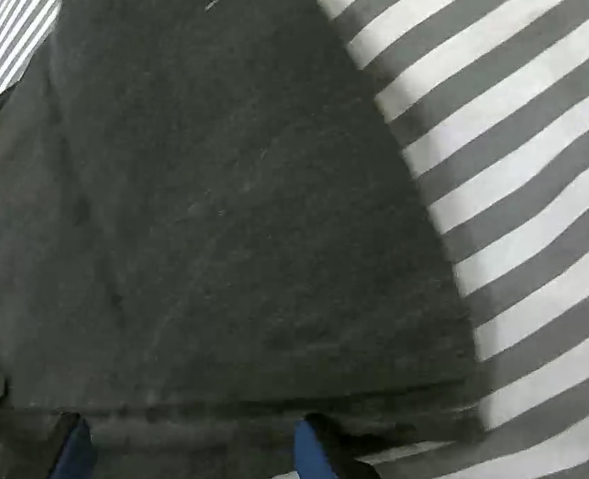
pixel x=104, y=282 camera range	14.2 cm
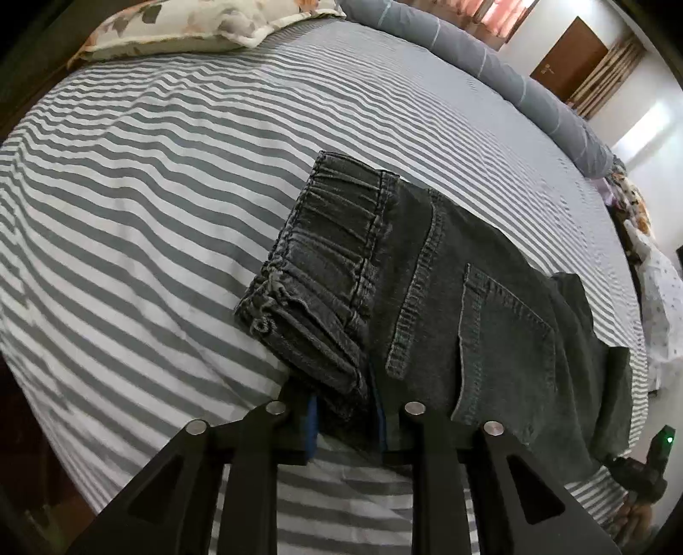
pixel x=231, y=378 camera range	11.8 cm
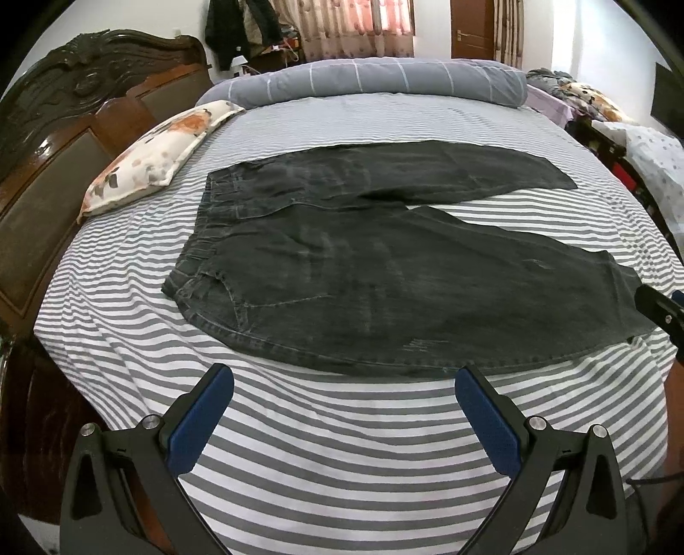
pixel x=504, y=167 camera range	43.8 cm
